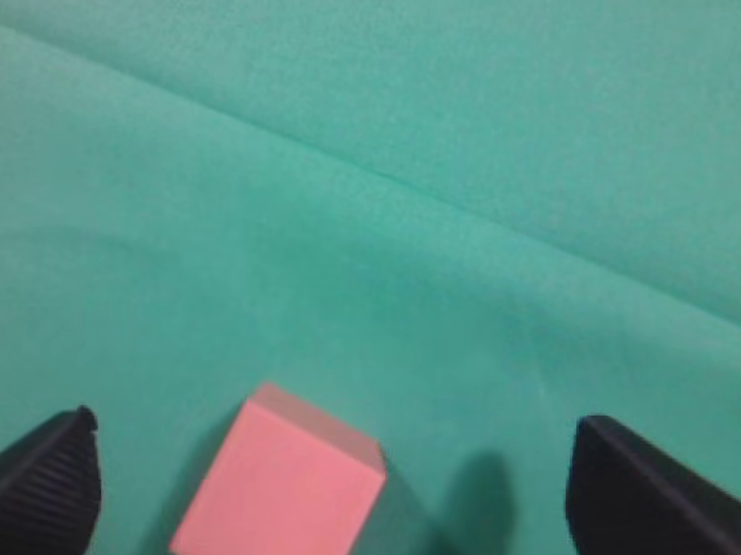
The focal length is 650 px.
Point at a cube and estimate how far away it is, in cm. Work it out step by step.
Location: (292, 486)
Endpoints: (213, 465), (355, 540)
Apparent size = sqrt((355 - 213)**2 + (540 - 465)**2) = 161 px
True size ~ 3.2 cm
Depth = focal length * true size / apparent size = 650 * 3.2 / 161 = 12.9 cm
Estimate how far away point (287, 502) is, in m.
0.130
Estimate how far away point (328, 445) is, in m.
0.132
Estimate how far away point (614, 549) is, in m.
0.101
